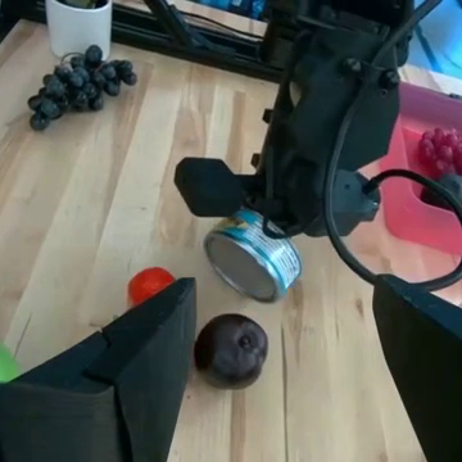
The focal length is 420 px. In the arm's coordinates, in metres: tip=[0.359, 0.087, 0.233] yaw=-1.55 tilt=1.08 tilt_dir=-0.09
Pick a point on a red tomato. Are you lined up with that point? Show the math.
Red tomato: at (152, 280)
Spot straight below the gripper: below the image
Error right in the image ≈ -0.051 m
Error up in the image ≈ 0.133 m
Image right, in the arm's axes = (cos(yaw), sin(yaw)) = (cos(-1.55), sin(-1.55)) = (0.021, -1.000)
Image up, in the arm's axes = (-sin(yaw), cos(yaw)) = (1.000, 0.021)
Move = error right · image right + error up · image up = -0.051 · (0.021, -1.000) + 0.133 · (1.000, 0.021) = (0.132, 0.054) m
New position = tip + move = (0.359, 0.087) + (0.132, 0.054) = (0.491, 0.141) m
Length of the move = √(0.132² + 0.054²) = 0.143 m
Lined up (within 0.02 m)? 0.143 ≥ 0.02, so no
